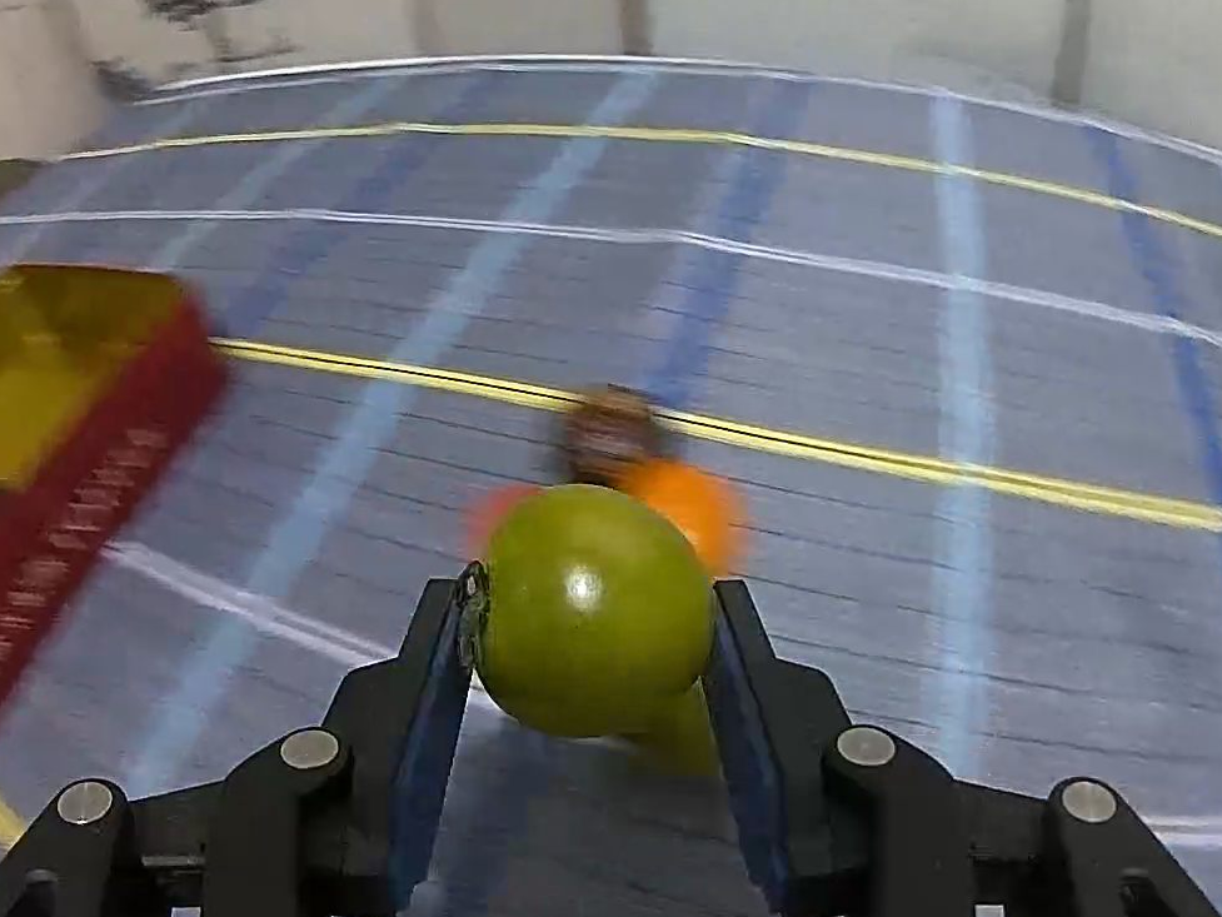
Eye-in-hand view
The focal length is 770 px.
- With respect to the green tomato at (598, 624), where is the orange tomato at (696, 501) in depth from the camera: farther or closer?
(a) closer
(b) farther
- (b) farther
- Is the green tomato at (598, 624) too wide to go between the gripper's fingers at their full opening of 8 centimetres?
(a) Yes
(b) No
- (b) No
